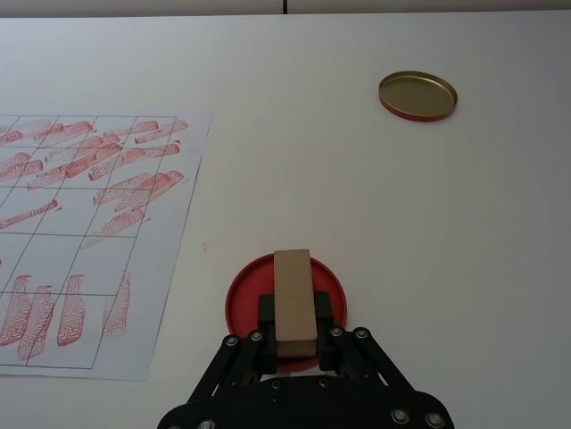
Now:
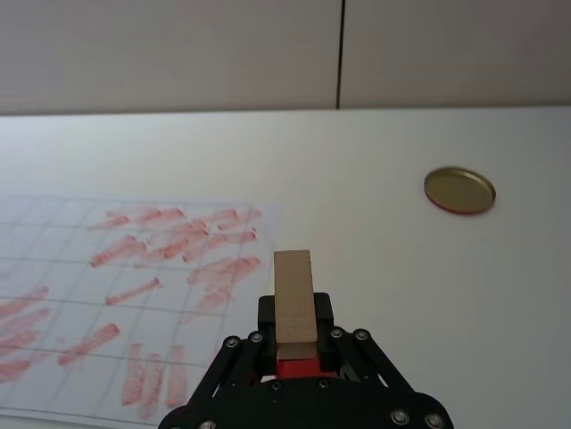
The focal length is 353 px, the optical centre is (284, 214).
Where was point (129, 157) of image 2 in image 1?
[28, 66]
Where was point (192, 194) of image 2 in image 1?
[104, 105]
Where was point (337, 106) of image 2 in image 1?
[285, 11]
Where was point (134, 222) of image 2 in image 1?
[29, 139]
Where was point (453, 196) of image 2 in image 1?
[411, 101]
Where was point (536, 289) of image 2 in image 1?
[497, 196]
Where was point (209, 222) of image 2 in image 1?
[123, 135]
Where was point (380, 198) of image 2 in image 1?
[328, 106]
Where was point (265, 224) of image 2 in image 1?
[192, 136]
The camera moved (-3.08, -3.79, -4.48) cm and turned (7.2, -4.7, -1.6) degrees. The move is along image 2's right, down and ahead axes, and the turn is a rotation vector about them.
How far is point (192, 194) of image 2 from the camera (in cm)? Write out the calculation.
Match in image 1: (104, 105)
Lens distortion: small
Without the rotation = (104, 105) rotated by (-7.2, 4.7, 1.6) degrees = (146, 151)
Parallax in x = 146 - 192 = -46 px
Pixels from centre = 146 - 284 = -138 px
Depth = (focal length · move right - pixels from centre · move ahead) / parallax = (353 · (-3.08) - (-138) · (-4.48)) / (-46) = (-1087.24 - 618.24) / (-46) = -1705.48 / (-46) = 37.1 cm
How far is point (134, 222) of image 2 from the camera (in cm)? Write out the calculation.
Match in image 1: (29, 139)
Lens distortion: small
Without the rotation = (29, 139) rotated by (-7.2, 4.7, 1.6) degrees = (76, 181)
Parallax in x = 76 - 134 = -58 px
Pixels from centre = 76 - 284 = -208 px
Depth = (focal length · move right - pixels from centre · move ahead) / parallax = (353 · (-3.08) - (-208) · (-4.48)) / (-58) = (-1087.24 - 931.84) / (-58) = -2019.08 / (-58) = 34.8 cm
